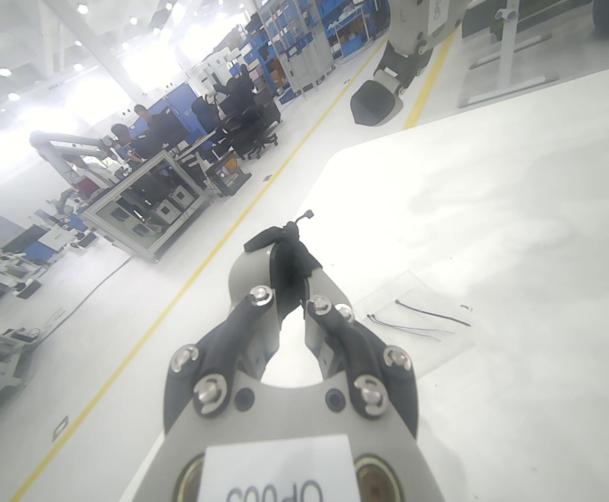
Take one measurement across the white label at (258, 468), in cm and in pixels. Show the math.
Physical size ≈ 3.4 cm
Opposite edges: (203, 468), (353, 468)
Apparent size = 353 − 203 = 150 px
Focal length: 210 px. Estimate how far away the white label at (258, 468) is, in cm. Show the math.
Depth = focal length × physical size / apparent size = 210 × 3.4 / 150 = 4.8 cm
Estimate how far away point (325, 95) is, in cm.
406.8
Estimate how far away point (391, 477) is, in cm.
4.9
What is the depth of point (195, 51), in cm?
486.4
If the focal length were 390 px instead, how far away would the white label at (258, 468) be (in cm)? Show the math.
Depth = focal length × physical size / apparent size = 390 × 3.4 / 150 = 8.8 cm
